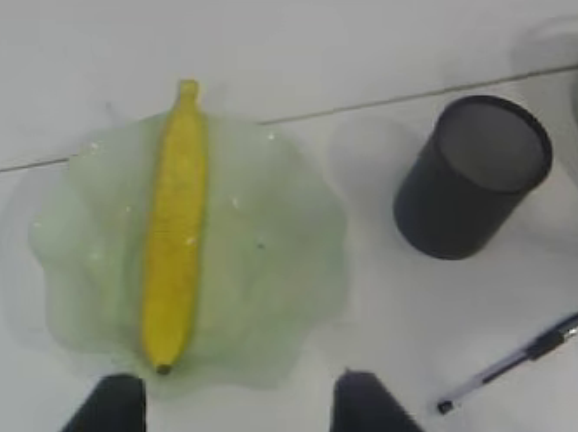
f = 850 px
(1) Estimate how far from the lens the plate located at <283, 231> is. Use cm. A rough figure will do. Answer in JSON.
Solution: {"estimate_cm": 63}
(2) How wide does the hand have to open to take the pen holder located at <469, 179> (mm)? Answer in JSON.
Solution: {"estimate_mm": 76}
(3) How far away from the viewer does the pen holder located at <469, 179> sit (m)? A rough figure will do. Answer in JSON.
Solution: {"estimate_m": 0.56}
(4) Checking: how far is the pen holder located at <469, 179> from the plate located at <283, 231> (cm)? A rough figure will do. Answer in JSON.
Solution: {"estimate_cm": 14}
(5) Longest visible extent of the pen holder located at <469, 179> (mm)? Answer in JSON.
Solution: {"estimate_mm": 126}
